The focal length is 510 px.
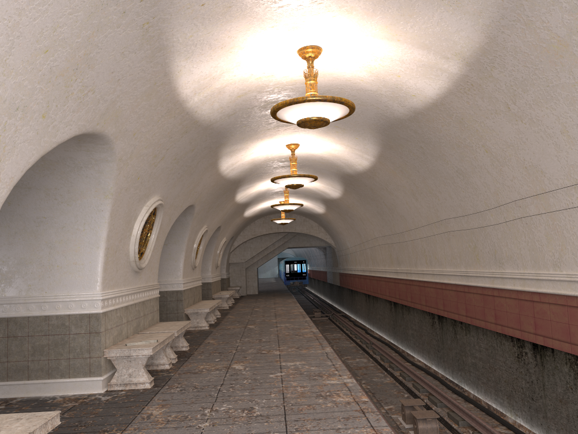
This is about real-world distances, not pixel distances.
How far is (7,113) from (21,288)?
3567 mm

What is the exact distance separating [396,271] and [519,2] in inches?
404

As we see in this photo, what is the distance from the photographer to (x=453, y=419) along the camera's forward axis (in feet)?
25.5

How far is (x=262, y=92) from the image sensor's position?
24.0 feet

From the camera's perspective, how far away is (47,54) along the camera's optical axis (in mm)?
3591

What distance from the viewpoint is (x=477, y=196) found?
779cm

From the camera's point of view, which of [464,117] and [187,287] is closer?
[464,117]

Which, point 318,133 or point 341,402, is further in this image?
point 318,133

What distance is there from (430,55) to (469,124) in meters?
1.31

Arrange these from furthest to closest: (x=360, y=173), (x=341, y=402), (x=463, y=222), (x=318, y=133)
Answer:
(x=360, y=173)
(x=318, y=133)
(x=463, y=222)
(x=341, y=402)

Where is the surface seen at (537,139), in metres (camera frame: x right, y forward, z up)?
(2.74, 5.65, 0.86)

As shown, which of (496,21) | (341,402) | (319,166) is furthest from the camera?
(319,166)

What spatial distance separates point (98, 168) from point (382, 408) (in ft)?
20.9

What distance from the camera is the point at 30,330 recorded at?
6.36 meters

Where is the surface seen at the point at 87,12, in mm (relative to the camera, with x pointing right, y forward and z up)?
(-1419, 3618, 1441)

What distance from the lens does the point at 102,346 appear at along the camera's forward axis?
6.40 m

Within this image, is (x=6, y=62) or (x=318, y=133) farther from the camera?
(x=318, y=133)

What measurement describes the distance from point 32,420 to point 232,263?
23.2 meters

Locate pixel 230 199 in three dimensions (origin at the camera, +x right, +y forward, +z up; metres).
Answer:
(-1.69, 14.85, 0.49)

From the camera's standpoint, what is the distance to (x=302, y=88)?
7479mm

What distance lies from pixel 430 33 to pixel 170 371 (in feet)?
18.5

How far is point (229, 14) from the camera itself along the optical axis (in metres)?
4.87

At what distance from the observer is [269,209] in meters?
22.6
